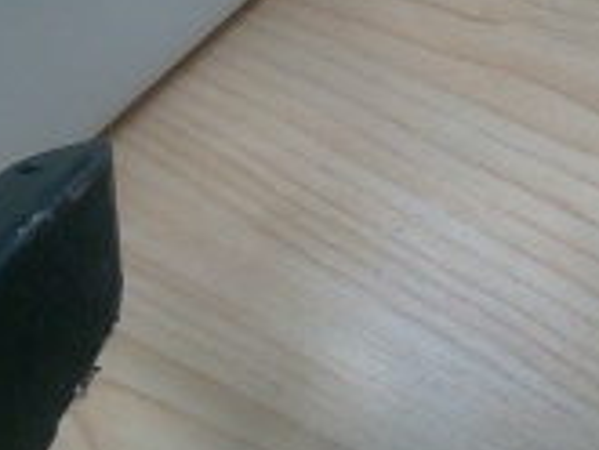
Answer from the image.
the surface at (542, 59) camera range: 0.18 meters.
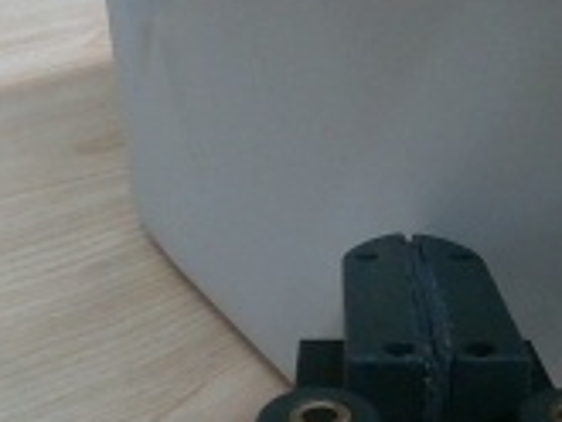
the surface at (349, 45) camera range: 0.10 meters.
